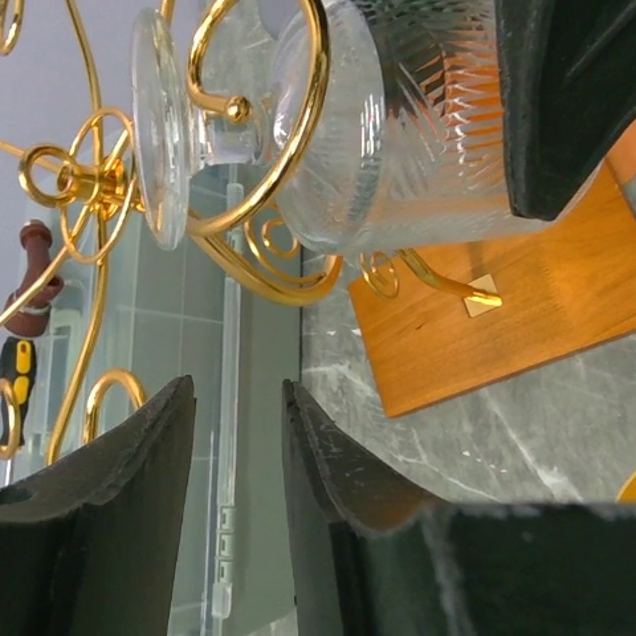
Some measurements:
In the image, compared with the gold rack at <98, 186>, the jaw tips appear lower.
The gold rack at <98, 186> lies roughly 10.6 centimeters from the fingertips.
